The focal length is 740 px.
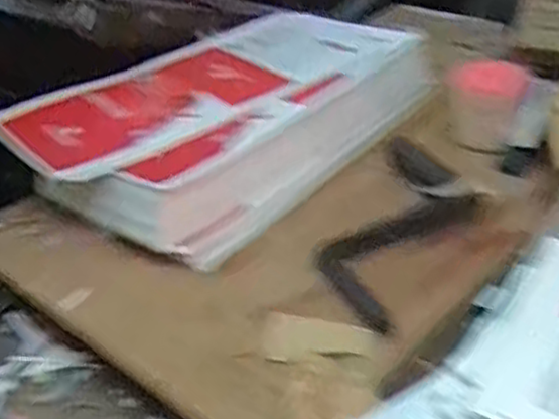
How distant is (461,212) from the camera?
638mm

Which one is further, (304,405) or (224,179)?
(224,179)

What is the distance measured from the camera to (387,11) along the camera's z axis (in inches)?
44.14

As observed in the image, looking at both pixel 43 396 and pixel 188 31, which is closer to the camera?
pixel 43 396

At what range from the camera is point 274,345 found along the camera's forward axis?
52.8 cm

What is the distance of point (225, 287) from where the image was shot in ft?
1.94

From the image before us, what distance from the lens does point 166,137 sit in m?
0.67

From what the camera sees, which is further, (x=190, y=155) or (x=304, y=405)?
(x=190, y=155)

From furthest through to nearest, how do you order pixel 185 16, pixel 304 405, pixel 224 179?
pixel 185 16 > pixel 224 179 > pixel 304 405

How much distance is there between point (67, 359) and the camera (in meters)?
0.63

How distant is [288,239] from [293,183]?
0.07 meters

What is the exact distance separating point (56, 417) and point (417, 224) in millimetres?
333

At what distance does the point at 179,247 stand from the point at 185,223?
0.02 meters

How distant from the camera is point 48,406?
59.4 centimetres

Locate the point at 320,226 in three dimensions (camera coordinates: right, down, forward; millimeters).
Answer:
(37, 15, 663)

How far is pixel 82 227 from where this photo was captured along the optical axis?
646 mm

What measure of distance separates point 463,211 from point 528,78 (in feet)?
0.57

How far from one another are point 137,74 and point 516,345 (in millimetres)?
538

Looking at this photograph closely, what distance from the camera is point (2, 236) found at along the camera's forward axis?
2.216 feet

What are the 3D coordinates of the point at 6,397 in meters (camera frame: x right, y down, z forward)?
(-0.228, 0.157, 0.609)

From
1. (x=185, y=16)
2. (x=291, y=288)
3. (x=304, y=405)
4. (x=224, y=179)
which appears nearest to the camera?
(x=304, y=405)

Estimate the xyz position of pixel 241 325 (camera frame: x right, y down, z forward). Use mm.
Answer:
(-29, 87, 551)

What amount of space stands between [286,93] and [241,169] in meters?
0.12
